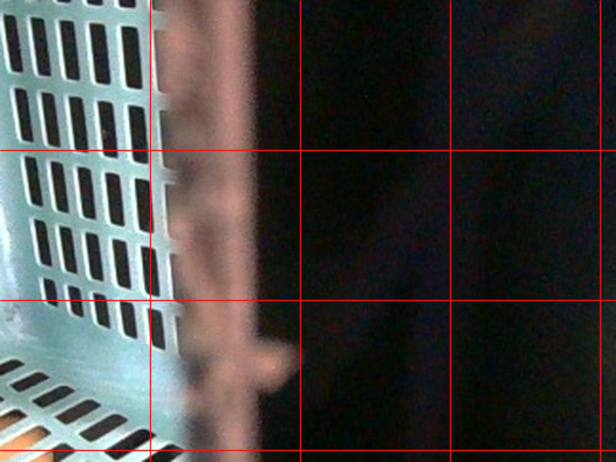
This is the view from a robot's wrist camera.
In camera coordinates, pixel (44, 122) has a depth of 30 cm.
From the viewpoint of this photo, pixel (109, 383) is 32 cm away.
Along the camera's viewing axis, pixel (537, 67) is 9 cm out.
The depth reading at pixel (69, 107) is 29 cm.
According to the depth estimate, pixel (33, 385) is 32 cm from the camera.
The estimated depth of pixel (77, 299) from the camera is 32 cm.
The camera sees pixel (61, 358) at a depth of 33 cm.
